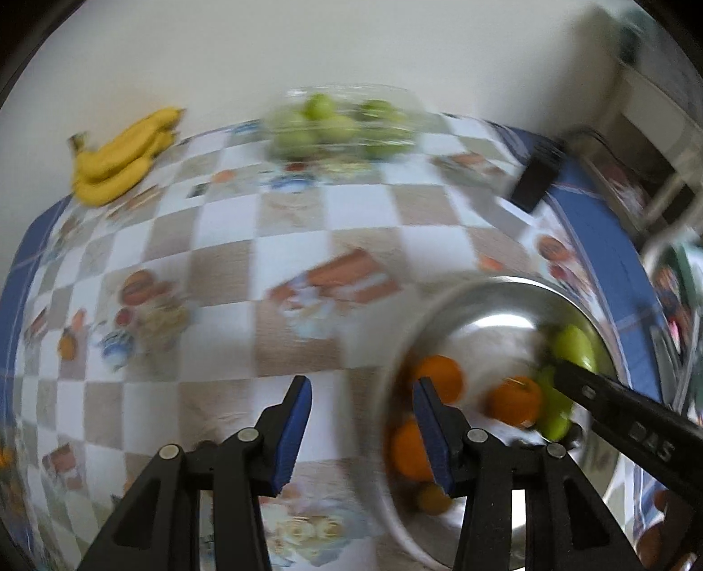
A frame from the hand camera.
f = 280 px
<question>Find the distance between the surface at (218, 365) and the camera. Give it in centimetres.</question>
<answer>approx. 18.6 centimetres</answer>
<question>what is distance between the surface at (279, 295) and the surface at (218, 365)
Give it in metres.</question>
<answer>approx. 0.073 metres</answer>
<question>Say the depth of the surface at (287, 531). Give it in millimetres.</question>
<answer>approx. 127 millimetres</answer>
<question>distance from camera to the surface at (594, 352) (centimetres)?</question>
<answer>approx. 17.1 centimetres</answer>
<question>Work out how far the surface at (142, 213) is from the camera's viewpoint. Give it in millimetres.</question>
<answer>approx. 266 millimetres</answer>
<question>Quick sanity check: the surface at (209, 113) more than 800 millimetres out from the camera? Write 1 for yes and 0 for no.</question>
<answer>0</answer>
